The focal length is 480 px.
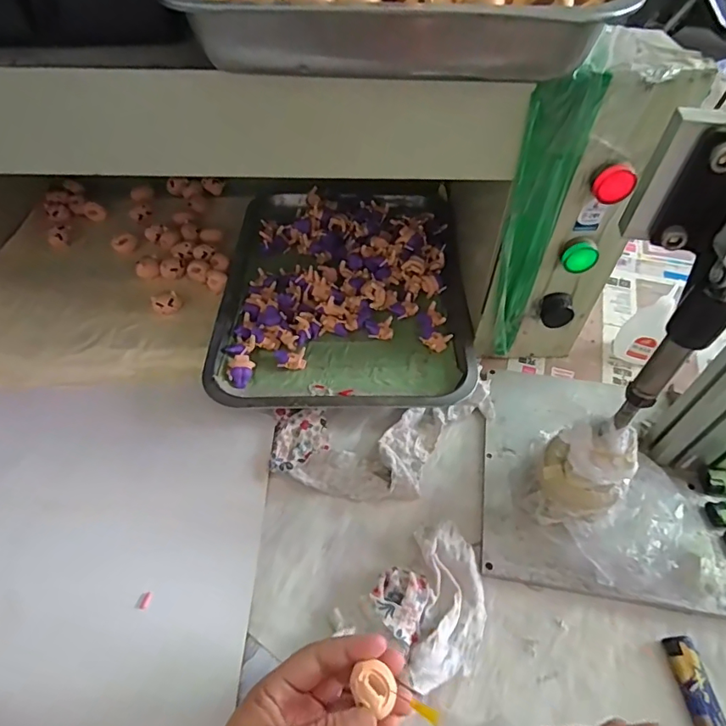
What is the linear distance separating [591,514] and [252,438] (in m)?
0.296

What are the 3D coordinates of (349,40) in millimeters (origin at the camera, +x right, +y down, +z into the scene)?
(-7, -177, 265)

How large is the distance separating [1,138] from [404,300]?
37.4 centimetres

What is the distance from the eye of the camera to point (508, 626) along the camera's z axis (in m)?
0.363

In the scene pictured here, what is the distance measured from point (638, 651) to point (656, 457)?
0.157 meters

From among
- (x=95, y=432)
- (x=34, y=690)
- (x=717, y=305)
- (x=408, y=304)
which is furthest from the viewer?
(x=408, y=304)

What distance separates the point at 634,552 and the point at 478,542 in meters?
0.116

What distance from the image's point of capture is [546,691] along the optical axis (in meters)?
0.336

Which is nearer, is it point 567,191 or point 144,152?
point 567,191

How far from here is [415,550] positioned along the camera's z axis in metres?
0.397

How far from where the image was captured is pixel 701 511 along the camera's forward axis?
15.89 inches

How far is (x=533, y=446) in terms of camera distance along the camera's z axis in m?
0.437

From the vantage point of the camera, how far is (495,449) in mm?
441

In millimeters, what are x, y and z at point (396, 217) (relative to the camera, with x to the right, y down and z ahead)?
(41, -179, 593)

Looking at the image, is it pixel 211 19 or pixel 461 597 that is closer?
pixel 211 19

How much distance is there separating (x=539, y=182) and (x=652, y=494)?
272 millimetres

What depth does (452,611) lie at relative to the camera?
360 mm

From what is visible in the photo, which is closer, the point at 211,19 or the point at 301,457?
the point at 211,19

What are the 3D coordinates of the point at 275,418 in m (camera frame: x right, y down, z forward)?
(-0.083, 0.053, 0.459)

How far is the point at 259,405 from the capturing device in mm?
446

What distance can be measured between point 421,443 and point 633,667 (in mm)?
224

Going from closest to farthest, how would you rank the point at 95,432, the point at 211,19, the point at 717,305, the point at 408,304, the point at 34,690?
the point at 717,305 < the point at 211,19 < the point at 34,690 < the point at 95,432 < the point at 408,304

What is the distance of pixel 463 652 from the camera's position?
1.138ft
